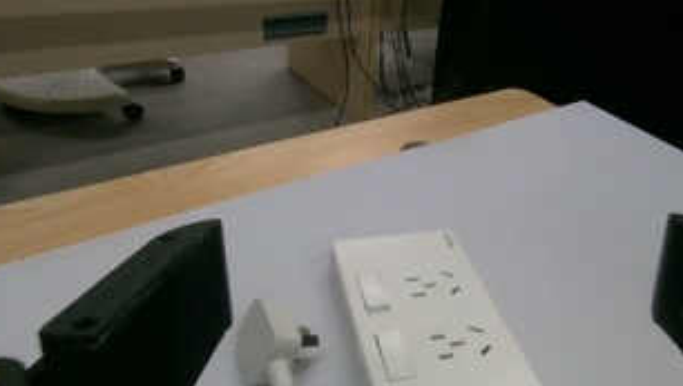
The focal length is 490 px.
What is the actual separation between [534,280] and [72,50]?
128.2 cm

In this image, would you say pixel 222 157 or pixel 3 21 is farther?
pixel 3 21

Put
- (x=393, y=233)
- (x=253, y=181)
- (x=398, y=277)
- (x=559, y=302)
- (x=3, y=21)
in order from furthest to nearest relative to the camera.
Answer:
1. (x=3, y=21)
2. (x=253, y=181)
3. (x=393, y=233)
4. (x=559, y=302)
5. (x=398, y=277)

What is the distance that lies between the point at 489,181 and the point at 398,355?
0.756ft

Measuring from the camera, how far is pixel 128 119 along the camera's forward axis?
1.763 meters

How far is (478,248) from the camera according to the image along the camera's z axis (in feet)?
1.163

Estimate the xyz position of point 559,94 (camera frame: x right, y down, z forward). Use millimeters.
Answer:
(537, -243, 1151)

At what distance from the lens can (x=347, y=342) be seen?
28.0cm

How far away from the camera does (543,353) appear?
0.915 feet

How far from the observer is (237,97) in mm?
1957

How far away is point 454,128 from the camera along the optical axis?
0.548 meters

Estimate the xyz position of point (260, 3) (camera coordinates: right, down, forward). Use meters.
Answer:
(-0.225, -0.535, 1.414)

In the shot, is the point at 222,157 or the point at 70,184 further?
the point at 70,184

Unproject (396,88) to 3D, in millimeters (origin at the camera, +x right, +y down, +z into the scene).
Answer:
(236, -444, 2056)

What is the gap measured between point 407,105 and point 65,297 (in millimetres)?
1755

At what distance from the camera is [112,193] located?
0.419m

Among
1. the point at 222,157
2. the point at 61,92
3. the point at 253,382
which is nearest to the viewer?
the point at 253,382

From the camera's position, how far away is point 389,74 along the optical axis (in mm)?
2083

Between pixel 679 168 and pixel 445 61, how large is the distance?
1139mm

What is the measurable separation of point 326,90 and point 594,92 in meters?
1.112

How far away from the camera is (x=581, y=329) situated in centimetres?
29.5

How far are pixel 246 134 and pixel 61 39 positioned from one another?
0.618 meters

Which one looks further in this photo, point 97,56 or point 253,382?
point 97,56
